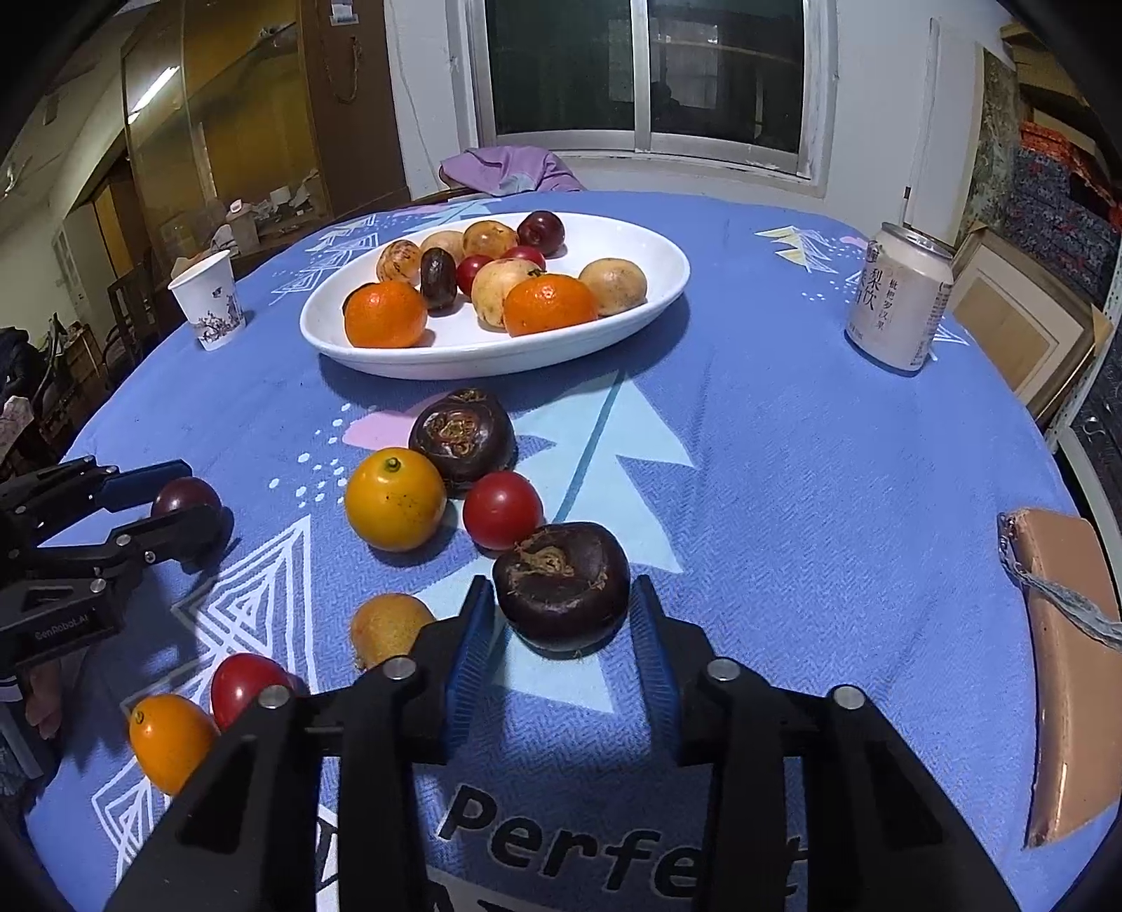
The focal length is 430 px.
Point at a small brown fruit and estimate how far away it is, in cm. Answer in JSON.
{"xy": [390, 625], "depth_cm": 10.9}
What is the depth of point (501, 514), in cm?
13.7
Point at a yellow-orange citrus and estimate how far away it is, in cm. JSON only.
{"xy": [395, 499], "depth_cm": 13.1}
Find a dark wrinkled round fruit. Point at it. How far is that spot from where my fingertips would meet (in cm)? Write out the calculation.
Where the fingertips would meet: at (567, 597), depth ≈ 12.9 cm
Dark wrinkled round fruit: at (562, 593), depth ≈ 11.6 cm
Ahead = object depth - fingertip depth = 11.6 - 12.9 = -1.3 cm
Right of the fingertips ≈ -0.2 cm
Down from the fingertips ≈ -0.5 cm
Distance = √(ahead² + right² + down²) = √((-1.3)² + (-0.2)² + (-0.5)²) = 1.4 cm
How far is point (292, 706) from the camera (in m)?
0.061
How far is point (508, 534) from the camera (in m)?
0.137
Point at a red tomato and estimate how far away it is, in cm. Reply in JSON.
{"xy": [246, 685], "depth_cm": 9.0}
